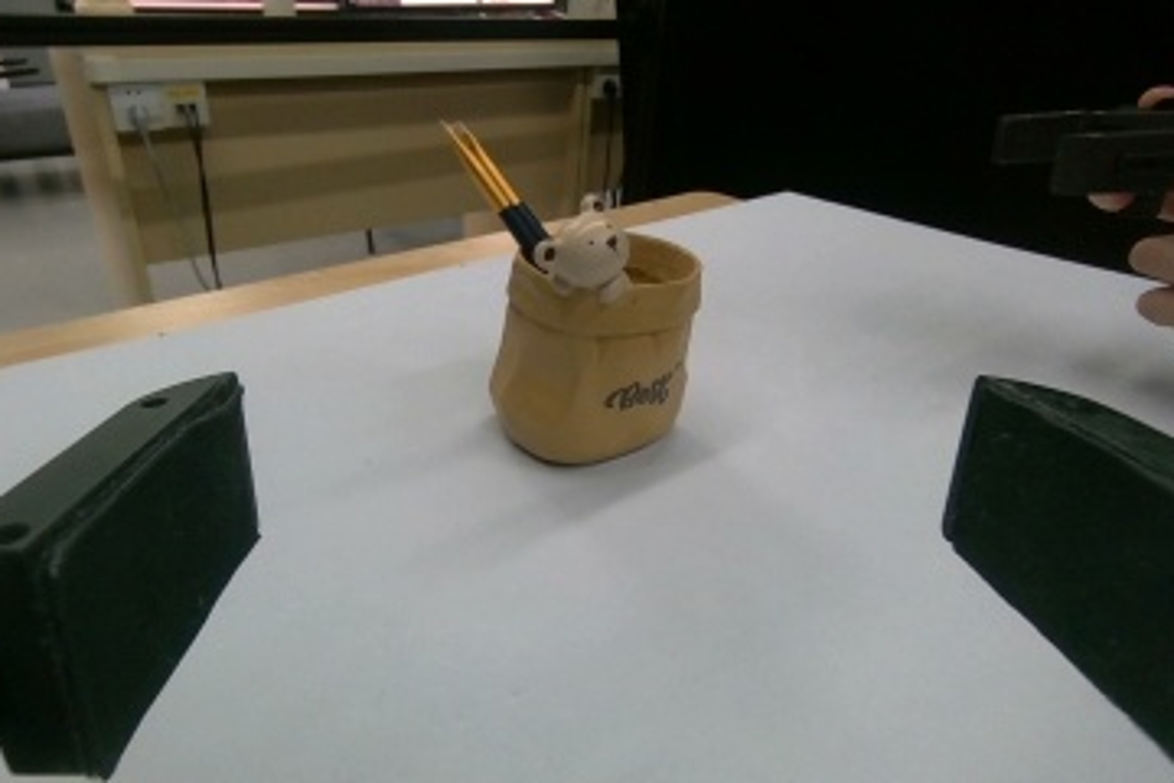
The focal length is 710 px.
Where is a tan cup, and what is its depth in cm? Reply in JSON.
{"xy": [588, 373], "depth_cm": 27.1}
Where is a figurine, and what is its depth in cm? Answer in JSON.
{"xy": [578, 256], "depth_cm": 24.4}
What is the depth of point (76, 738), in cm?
6.3
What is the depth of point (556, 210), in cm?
204.6
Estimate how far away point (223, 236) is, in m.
1.546
